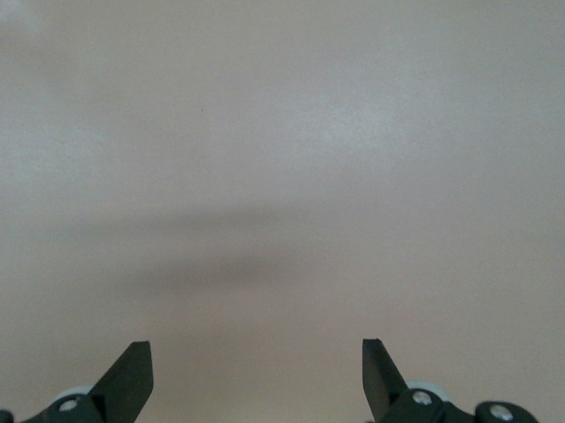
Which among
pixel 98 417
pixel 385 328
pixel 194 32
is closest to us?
pixel 98 417

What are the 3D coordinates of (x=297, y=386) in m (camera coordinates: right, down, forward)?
(0.029, 0.332, 0.674)

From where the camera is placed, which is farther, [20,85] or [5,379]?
[5,379]

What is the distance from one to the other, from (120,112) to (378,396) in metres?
0.620

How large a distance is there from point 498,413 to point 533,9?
0.690m

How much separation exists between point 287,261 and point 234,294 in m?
0.115

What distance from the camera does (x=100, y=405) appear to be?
0.379ft

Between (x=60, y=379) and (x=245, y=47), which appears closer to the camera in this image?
(x=245, y=47)

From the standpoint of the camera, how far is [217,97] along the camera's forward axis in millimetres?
602

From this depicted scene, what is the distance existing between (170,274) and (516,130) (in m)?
0.644

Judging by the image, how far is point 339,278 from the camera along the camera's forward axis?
642mm

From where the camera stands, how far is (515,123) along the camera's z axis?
0.592 metres

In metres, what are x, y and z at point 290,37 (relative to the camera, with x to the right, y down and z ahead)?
(0.013, -0.284, 0.585)

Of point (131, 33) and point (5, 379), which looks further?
point (5, 379)

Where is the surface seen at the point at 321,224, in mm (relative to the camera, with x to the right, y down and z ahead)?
(69, 23, 629)

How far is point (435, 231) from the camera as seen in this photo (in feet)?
2.047

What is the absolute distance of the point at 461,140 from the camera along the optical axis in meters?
0.599

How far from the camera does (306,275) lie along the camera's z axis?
64.3 centimetres

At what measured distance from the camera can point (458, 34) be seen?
22.62 inches

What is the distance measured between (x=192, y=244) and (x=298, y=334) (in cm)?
25.5

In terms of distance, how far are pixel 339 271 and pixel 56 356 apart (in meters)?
0.563

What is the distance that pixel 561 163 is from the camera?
59.8cm

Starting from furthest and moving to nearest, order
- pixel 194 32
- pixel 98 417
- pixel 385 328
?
pixel 385 328 → pixel 194 32 → pixel 98 417
